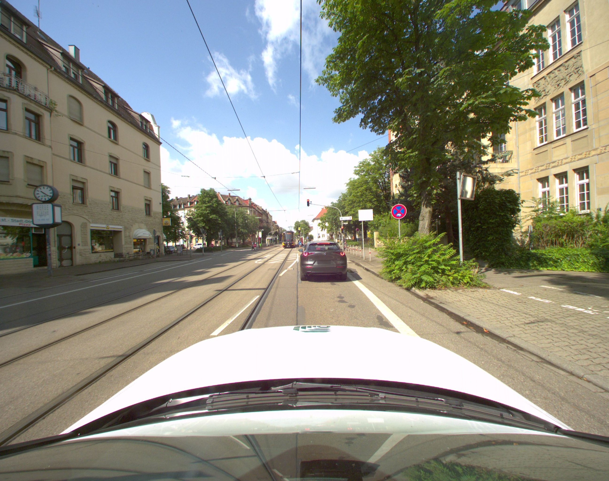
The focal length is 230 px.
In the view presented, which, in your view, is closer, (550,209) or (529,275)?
(529,275)

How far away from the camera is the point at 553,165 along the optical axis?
40.2 ft

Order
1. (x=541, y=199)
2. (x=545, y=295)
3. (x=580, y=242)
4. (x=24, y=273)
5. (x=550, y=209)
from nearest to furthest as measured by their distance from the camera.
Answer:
(x=545, y=295)
(x=580, y=242)
(x=550, y=209)
(x=541, y=199)
(x=24, y=273)

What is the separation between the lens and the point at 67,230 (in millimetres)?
18263

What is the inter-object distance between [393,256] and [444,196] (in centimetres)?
572

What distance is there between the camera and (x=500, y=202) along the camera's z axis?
8.78 meters

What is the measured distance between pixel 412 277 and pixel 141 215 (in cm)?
3055

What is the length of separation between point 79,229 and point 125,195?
261 inches

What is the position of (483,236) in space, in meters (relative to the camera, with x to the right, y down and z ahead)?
(7.07, -0.11, 9.20)

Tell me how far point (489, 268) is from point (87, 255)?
28.2 metres

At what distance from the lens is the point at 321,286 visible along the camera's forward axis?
7.80 metres

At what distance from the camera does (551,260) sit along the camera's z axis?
27.8ft

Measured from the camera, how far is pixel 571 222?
10561 millimetres

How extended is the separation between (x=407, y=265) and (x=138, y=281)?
11.8 metres

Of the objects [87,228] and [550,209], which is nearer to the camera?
[550,209]

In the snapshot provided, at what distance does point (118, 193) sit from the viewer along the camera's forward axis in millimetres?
23521

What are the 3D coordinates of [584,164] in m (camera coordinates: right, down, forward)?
(13.20, -3.56, 10.92)

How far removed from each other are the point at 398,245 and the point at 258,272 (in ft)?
21.3

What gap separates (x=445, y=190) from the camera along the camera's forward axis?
11.3m

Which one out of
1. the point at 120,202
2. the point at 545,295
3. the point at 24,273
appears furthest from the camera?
the point at 120,202

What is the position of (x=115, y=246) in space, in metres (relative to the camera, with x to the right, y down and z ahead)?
(-19.95, 0.69, 23.46)

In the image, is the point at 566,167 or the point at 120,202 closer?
the point at 566,167

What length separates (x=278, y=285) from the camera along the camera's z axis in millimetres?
7674
